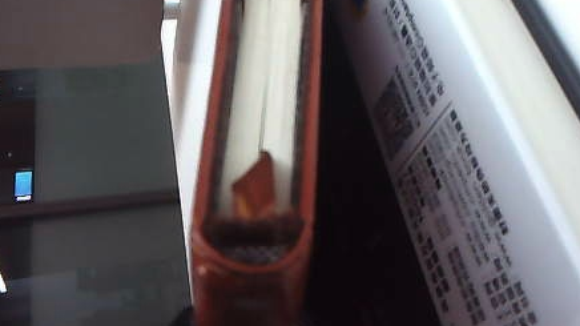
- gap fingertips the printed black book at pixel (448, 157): 6.3 cm
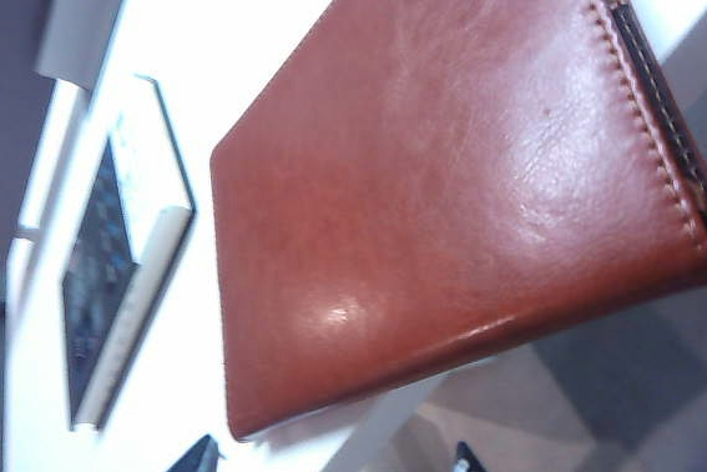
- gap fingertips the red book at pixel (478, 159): 8.6 cm
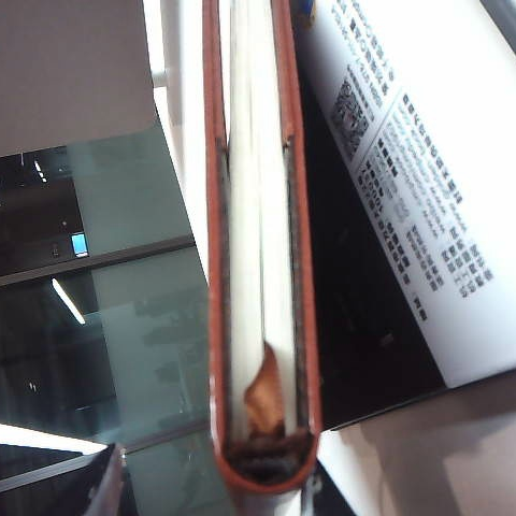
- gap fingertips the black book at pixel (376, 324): 7.6 cm
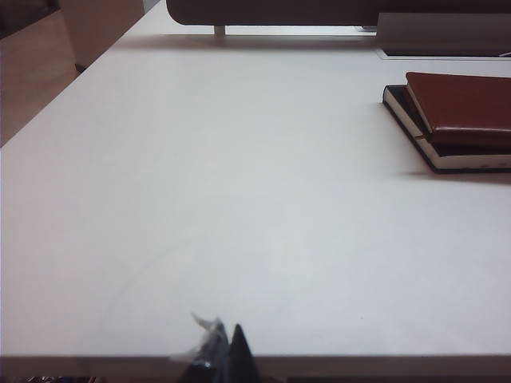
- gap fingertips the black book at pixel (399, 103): 42.3 cm
